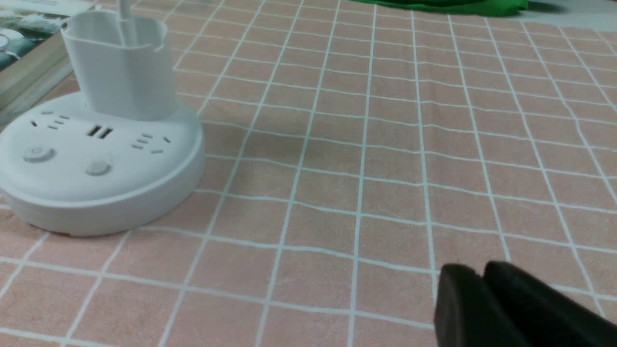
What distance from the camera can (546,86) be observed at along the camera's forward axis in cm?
44.5

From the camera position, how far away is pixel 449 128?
380mm

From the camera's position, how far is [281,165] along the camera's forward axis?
0.330 meters

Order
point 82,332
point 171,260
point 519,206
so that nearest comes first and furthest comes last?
point 82,332, point 171,260, point 519,206

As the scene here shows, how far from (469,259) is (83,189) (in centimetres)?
23.8

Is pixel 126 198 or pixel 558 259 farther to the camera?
pixel 558 259

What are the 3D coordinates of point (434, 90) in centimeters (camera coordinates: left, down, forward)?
(-12.2, -8.5, 42.4)

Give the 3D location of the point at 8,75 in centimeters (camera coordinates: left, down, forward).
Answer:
(23.2, -8.0, 33.9)

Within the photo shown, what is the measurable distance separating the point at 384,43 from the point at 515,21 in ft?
0.650

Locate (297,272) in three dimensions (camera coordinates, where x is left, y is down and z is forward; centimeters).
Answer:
(0.7, 5.6, 25.9)

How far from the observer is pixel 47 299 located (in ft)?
0.774

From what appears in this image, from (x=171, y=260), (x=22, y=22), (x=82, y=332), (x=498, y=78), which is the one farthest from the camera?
(x=498, y=78)

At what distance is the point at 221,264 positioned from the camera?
0.852ft

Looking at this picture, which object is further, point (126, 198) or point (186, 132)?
point (186, 132)

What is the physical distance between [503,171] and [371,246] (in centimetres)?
13.7

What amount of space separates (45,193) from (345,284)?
0.598 feet

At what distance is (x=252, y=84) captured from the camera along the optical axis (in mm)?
411

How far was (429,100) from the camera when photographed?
0.412 m

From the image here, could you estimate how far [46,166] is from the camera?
0.882 ft

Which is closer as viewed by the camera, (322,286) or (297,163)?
(322,286)

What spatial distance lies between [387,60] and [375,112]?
10.1 cm

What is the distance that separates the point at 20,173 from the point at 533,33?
553 millimetres

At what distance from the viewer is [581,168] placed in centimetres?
35.1
